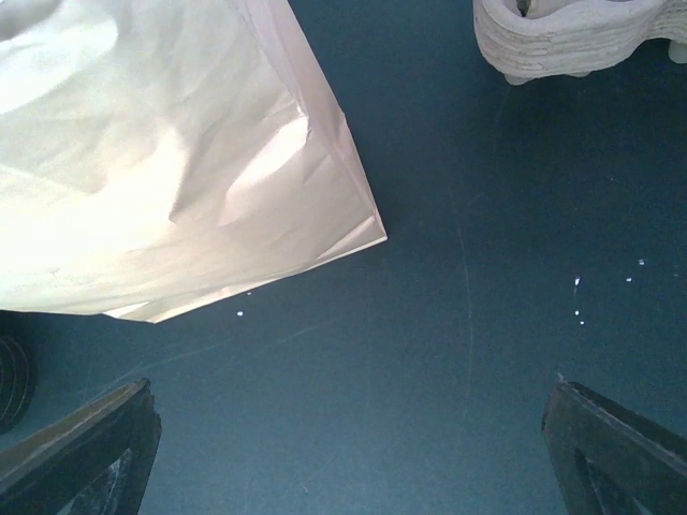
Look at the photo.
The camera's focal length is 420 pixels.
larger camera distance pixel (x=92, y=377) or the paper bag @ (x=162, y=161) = pixel (x=92, y=377)
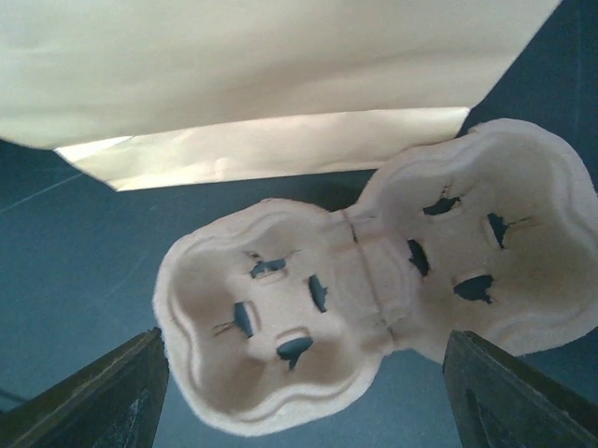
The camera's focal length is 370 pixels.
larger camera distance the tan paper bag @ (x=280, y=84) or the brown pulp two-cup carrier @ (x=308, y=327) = brown pulp two-cup carrier
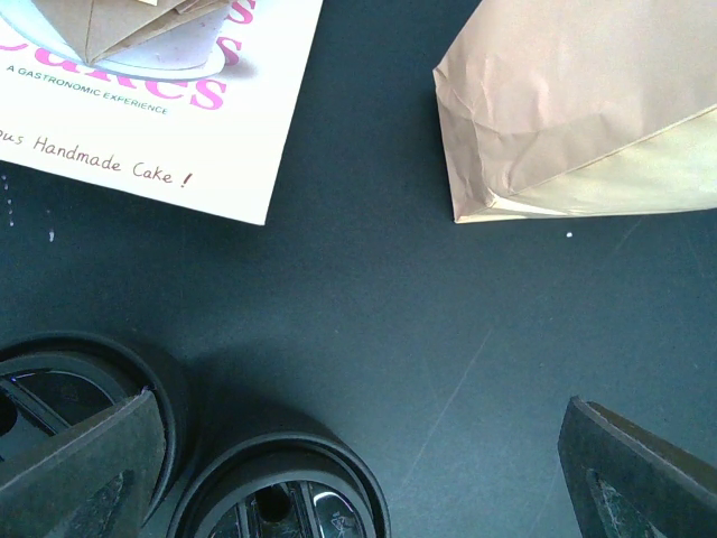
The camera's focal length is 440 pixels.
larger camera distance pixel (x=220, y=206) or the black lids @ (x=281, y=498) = pixel (x=220, y=206)
